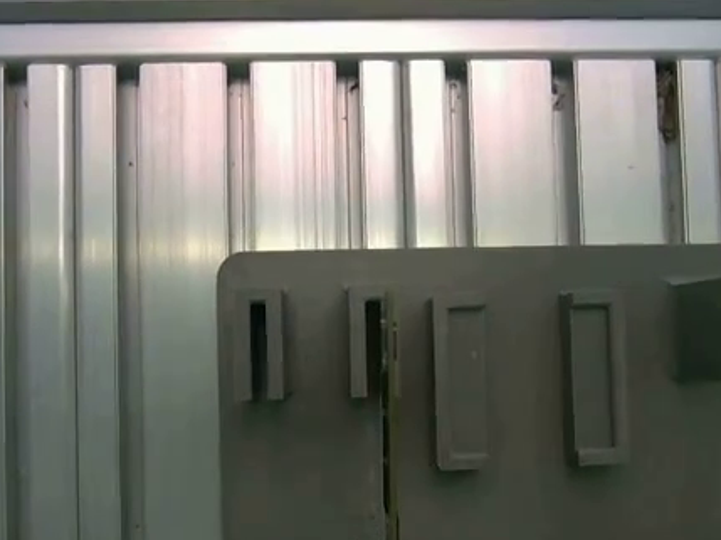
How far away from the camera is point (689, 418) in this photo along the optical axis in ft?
0.76

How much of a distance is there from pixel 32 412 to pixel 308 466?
9.9 centimetres

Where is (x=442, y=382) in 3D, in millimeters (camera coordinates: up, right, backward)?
(-37, 27, -219)

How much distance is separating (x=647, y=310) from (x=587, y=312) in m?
0.03

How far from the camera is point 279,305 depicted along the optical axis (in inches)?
8.39

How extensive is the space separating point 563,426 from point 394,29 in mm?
155

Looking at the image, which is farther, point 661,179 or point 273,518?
point 661,179

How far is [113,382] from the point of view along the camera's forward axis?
231mm

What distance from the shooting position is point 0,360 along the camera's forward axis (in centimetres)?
22.9

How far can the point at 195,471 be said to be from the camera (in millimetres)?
228

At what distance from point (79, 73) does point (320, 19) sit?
0.293 feet

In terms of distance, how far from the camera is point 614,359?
0.22 m

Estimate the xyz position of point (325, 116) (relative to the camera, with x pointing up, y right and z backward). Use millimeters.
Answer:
(55, -13, -246)

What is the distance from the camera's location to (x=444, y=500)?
0.22 m

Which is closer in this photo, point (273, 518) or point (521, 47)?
point (273, 518)

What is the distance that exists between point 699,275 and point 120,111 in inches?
8.51

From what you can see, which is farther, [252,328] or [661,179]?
[661,179]

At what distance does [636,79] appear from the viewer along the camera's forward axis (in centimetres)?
25.3

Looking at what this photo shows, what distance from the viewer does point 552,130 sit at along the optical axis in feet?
0.82

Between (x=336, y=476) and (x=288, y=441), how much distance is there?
0.067 ft

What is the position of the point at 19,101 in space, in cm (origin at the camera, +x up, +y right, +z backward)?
(6.2, -12.6, -24.6)
